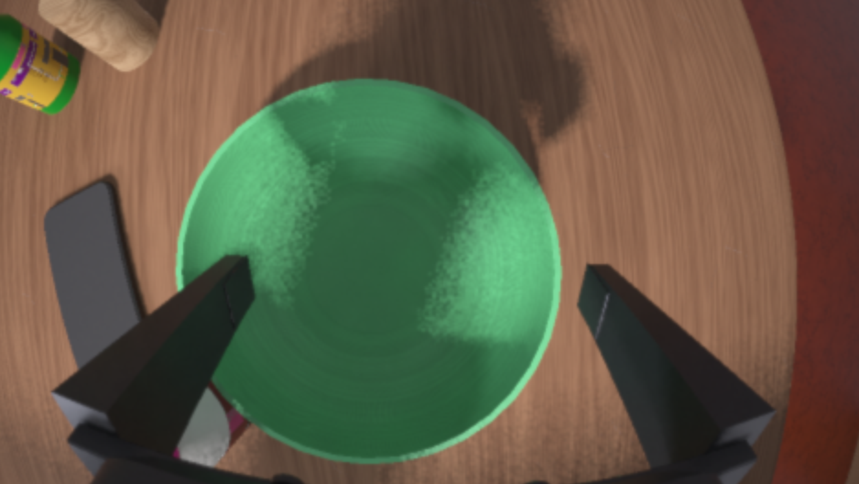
(1) How deep is the bowl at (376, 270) relative to the fingertips, in the gripper's pointing direction? Answer in a sentence.
Solution: For the fingertips to be even with the bowl, the arm must advance 7.6 cm.
(2) To get the tool pointing straight at the phone, which way do I go and by how much? Answer in a sentence.
Solution: For a straight-on approach to the phone, shift the end effector 20.7 cm left and 4.3 cm down.
(3) Measured only along the gripper's pointing direction, how far away from the fingertips is the phone? Answer in a sentence.
Solution: Along the gripper's pointing direction, the phone lies ahead of the fingertips by 6.1 cm.
